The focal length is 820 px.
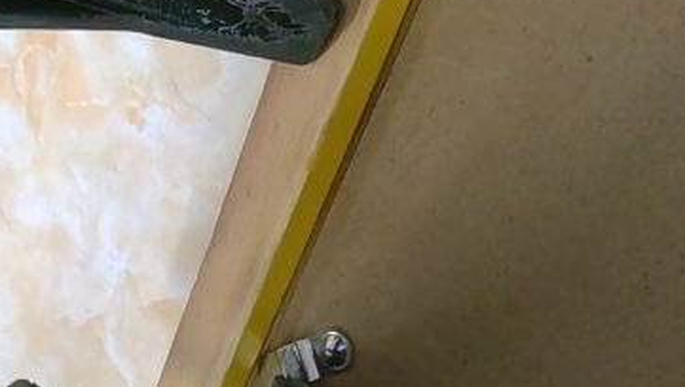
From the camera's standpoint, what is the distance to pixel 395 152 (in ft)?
0.440

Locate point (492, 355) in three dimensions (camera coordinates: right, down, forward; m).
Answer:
(0.021, 0.024, 0.125)

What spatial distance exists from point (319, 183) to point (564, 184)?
0.125ft

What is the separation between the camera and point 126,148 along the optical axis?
190 millimetres

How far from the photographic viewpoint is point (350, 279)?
0.461 feet

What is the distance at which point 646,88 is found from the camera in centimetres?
11.2

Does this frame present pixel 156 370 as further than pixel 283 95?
Yes

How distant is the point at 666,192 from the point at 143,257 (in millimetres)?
117

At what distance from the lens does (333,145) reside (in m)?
0.134

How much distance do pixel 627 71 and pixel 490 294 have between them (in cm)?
3.5

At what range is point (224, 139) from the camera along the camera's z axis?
0.169 metres

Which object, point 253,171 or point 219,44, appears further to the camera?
point 253,171

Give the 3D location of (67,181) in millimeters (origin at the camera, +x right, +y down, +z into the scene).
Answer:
(-72, -4, 207)

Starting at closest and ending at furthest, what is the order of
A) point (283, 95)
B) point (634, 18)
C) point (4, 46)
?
point (634, 18)
point (283, 95)
point (4, 46)

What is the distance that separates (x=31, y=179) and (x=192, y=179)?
0.220ft

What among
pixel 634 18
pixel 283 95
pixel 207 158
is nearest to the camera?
pixel 634 18

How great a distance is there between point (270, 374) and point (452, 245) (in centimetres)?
4.5

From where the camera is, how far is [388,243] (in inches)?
5.35

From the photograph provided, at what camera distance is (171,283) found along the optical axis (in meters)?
0.184

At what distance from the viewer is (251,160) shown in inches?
5.68

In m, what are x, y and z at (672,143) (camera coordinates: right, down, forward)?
(0.039, -0.006, 0.111)

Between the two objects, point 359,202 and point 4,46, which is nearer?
point 359,202
